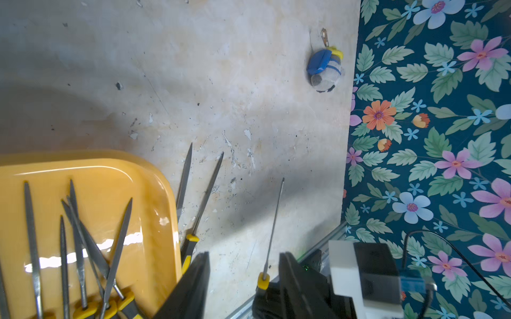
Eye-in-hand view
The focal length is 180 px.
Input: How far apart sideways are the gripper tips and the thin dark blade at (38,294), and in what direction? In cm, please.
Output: Left: 18.2 cm.
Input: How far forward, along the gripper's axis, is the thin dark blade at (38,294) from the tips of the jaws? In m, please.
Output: 0.026 m.
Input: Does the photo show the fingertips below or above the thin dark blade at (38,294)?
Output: Above.
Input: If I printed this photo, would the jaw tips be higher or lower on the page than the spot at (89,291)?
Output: Higher.
